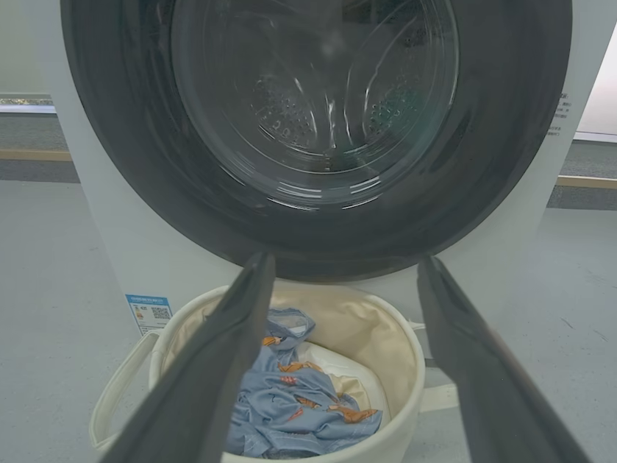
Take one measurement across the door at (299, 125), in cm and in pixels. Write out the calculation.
Physical span ≈ 46.0 cm
Endpoints: (91, 125), (548, 125)
Span in the image = 548 − 91 = 457 px
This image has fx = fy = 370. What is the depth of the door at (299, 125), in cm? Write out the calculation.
Depth = focal length × physical span ÷ span in the image = 370 × 46.0 ÷ 457 = 37.2 cm
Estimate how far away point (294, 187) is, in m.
0.470
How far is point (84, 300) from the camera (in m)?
0.739
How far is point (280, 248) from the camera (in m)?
0.454
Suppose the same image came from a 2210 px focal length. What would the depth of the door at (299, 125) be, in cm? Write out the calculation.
Depth = focal length × physical span ÷ span in the image = 2210 × 46.0 ÷ 457 = 222.5 cm
